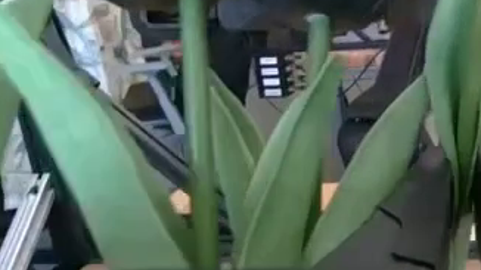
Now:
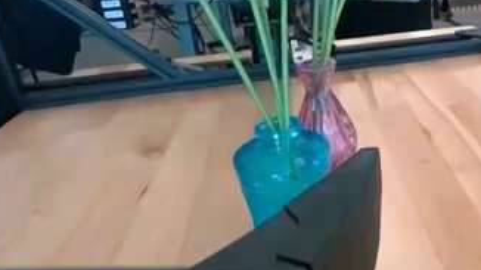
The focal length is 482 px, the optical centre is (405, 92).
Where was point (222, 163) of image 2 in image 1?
out of view
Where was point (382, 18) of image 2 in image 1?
out of view
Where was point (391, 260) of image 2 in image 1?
out of view
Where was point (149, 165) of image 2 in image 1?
out of view
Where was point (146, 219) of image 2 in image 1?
out of view
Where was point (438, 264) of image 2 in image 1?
out of view
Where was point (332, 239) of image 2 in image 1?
on the gripper
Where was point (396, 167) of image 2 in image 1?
out of view
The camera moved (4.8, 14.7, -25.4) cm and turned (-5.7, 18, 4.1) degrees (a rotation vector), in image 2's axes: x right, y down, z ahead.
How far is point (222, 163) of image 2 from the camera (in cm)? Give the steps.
Same point in image 1: out of view, so can't triangulate
Depth by eye ≈ 49.8 cm
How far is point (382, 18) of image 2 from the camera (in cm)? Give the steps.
Same point in image 1: out of view, so can't triangulate
Depth by eye ≈ 275.6 cm
